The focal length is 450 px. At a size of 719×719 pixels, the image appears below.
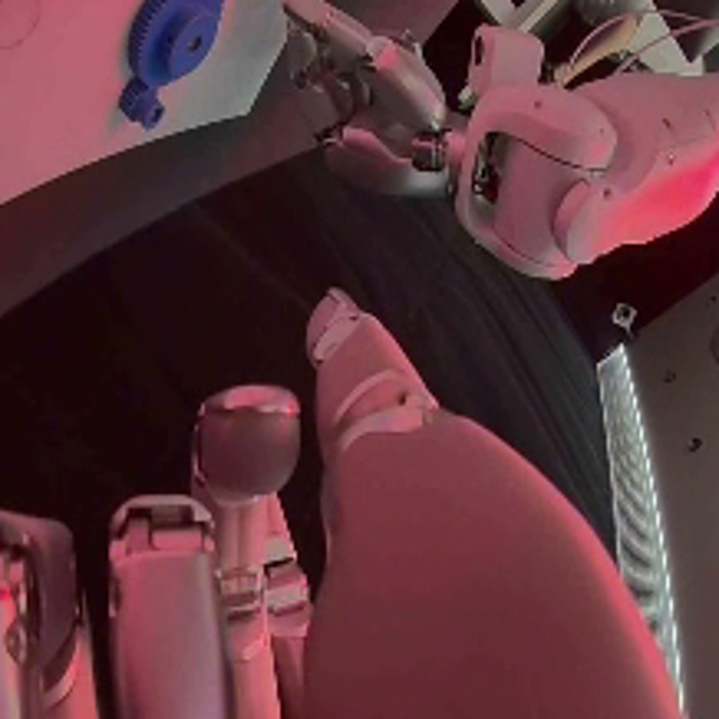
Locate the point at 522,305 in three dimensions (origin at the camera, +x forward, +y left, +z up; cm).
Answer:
(213.9, -80.0, 23.6)

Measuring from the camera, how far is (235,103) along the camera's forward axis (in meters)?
0.36

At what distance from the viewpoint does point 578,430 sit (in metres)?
1.98

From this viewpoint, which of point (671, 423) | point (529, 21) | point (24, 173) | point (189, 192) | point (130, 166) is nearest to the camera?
point (24, 173)

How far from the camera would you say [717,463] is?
159.5 cm

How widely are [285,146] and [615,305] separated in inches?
112.93

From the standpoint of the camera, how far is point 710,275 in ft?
8.13

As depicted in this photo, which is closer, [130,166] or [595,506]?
[130,166]

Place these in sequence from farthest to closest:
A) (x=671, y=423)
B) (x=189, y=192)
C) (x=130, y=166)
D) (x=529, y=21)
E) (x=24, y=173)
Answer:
(x=671, y=423), (x=529, y=21), (x=189, y=192), (x=130, y=166), (x=24, y=173)

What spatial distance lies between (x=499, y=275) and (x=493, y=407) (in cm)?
84.9

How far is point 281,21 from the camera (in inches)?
12.72

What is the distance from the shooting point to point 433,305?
4.450ft

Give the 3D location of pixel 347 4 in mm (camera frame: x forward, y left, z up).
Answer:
(395, 10, 278)

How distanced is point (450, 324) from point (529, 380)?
545 millimetres

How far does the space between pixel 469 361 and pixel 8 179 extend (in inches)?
51.44

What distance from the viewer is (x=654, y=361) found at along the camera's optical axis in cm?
242.7

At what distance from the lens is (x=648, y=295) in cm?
268.7

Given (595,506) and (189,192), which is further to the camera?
(595,506)

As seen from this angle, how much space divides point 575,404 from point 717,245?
152.2 centimetres

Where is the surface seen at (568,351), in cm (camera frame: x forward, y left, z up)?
(251.3, -124.3, 7.9)

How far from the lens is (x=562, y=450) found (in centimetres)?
167.8

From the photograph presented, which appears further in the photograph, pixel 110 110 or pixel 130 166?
pixel 130 166

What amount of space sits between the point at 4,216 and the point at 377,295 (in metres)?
0.95
